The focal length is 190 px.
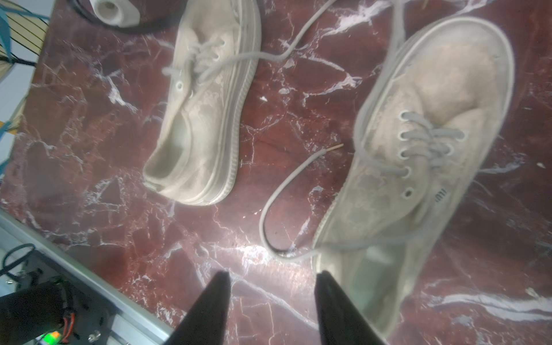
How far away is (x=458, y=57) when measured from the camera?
0.489 feet

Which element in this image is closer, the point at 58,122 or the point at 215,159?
the point at 215,159

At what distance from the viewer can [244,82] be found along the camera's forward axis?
227mm

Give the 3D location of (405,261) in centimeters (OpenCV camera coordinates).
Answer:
(9.2, 5.8, 13.2)

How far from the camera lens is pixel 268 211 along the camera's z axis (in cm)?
22.8

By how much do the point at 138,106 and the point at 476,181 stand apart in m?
0.42

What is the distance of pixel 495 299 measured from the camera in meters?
0.17

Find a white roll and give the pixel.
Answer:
[115, 10]

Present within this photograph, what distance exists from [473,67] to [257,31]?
20.3 cm

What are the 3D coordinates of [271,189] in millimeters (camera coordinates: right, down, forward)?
(0, 21, 229)

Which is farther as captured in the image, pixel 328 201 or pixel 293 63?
pixel 293 63

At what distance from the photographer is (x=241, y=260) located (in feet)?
0.76

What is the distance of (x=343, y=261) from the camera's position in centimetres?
14.1

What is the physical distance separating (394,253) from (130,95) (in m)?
0.38

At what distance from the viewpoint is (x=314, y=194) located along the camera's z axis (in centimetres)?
21.5

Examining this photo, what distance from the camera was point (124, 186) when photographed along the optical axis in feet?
0.95

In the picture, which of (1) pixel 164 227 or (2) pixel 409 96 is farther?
(1) pixel 164 227

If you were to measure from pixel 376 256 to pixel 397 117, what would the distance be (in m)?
0.10
